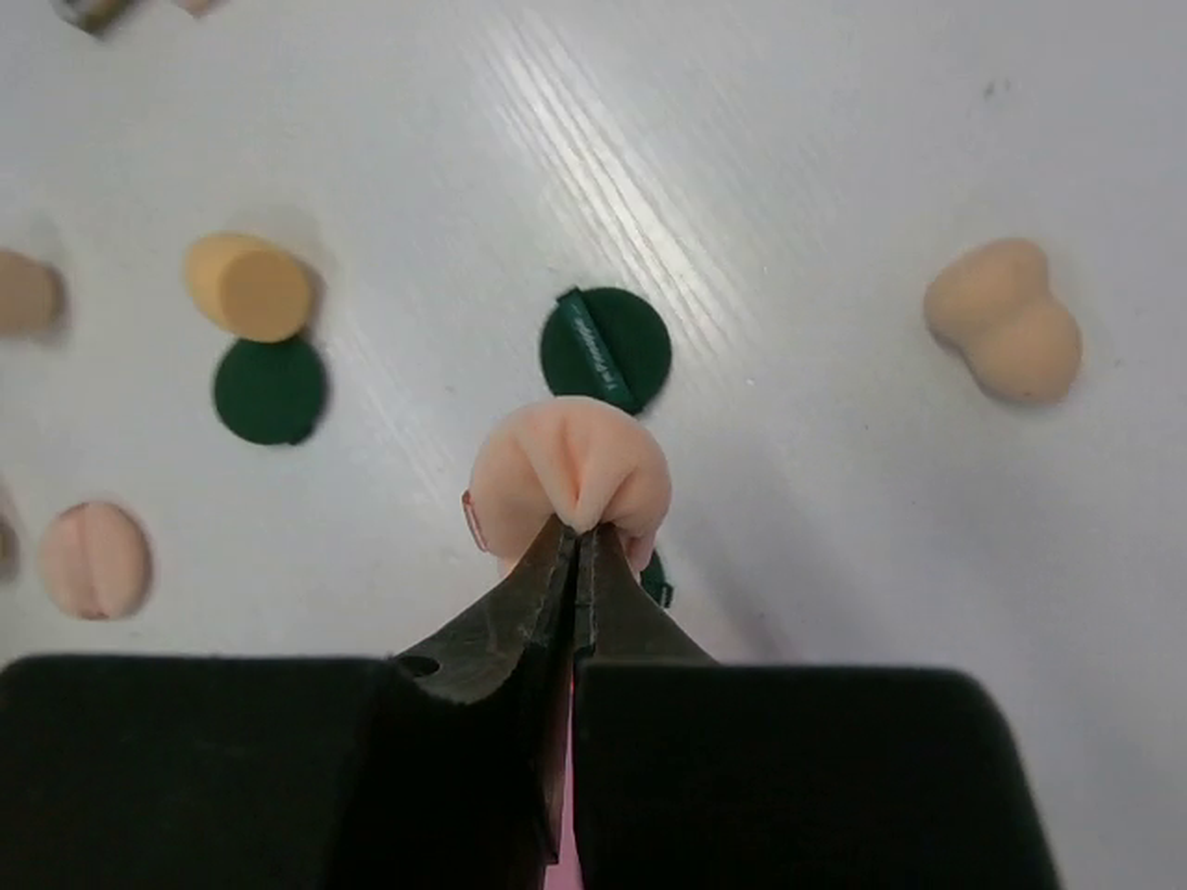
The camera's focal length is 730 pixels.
If x increases rightward in the image, is the image x of the dark green disc at 605,347 minus the image x of the peach sponge at 1008,321 positive or negative? negative
Is the peach sponge at 1008,321 the wrong answer to 'which is more to the right in this image, the peach sponge at 1008,321 or the dark green disc at 605,347?' no
